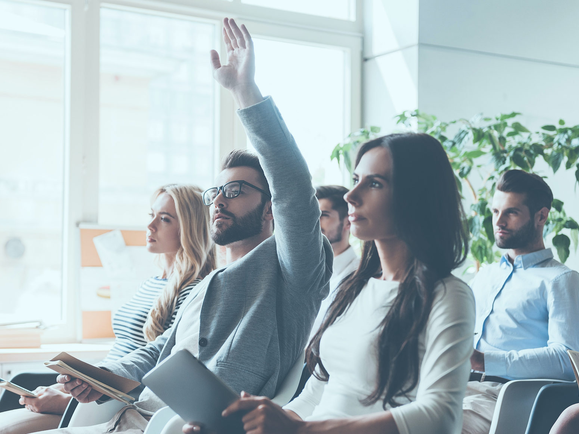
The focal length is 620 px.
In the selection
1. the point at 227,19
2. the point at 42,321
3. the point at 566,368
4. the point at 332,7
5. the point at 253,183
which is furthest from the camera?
the point at 332,7

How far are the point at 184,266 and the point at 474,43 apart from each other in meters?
2.76

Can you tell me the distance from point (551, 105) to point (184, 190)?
2967mm

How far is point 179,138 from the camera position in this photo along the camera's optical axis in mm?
3903

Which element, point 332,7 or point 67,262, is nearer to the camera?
point 67,262

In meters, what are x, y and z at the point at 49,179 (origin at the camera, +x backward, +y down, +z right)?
(-3.57, -0.22, -1.41)

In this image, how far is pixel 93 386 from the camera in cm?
165

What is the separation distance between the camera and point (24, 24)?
3533 mm

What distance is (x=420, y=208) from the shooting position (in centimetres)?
121

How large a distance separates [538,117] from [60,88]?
10.2 feet

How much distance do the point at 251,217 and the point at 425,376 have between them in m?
0.82

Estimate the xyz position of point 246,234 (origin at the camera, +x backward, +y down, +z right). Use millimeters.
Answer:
(-1787, 51, -125)

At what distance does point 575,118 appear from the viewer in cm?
434

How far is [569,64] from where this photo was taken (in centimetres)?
434

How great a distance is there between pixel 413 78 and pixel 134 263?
208cm

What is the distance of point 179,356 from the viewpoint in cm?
110

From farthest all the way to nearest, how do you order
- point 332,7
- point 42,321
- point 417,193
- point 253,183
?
1. point 332,7
2. point 42,321
3. point 253,183
4. point 417,193

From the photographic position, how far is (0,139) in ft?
11.5

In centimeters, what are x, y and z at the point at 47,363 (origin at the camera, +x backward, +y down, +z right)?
(-151, 36, -60)

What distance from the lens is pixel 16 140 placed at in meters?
3.53

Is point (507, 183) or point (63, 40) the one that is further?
point (63, 40)

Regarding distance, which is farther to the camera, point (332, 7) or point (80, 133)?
point (332, 7)

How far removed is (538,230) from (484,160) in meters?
1.49
